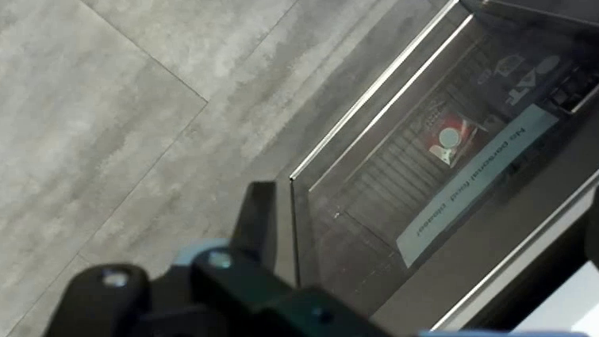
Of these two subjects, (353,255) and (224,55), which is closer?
(353,255)

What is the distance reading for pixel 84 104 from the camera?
1.204 metres

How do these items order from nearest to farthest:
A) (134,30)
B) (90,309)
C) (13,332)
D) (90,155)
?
(90,309), (134,30), (90,155), (13,332)

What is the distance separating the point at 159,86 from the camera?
1.195 m

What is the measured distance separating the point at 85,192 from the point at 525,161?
998 millimetres

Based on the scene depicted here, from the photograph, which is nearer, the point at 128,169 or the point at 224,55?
the point at 224,55

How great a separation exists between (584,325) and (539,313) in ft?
0.120

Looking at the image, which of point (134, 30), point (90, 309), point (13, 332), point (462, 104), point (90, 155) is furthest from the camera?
point (13, 332)

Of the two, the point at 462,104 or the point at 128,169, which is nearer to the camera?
the point at 462,104

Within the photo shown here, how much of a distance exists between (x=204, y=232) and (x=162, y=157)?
0.647 ft

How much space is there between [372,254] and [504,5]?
0.409 meters

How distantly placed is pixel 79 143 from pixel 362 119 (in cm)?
60.2

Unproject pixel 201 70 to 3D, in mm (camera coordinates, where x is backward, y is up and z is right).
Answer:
(-1187, 201, -198)

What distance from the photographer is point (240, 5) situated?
114.4 centimetres

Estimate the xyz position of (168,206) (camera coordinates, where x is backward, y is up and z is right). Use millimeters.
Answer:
(-1291, -83, -286)

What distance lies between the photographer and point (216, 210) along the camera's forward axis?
4.266 feet

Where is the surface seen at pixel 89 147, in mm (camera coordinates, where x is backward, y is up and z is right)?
(-1237, 44, -440)

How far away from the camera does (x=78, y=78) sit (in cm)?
118.5

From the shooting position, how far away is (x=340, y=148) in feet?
3.484

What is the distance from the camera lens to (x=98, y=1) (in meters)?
1.133

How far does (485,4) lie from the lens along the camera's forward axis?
2.911 ft

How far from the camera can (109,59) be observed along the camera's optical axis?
1.172 meters

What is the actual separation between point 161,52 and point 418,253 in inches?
30.26
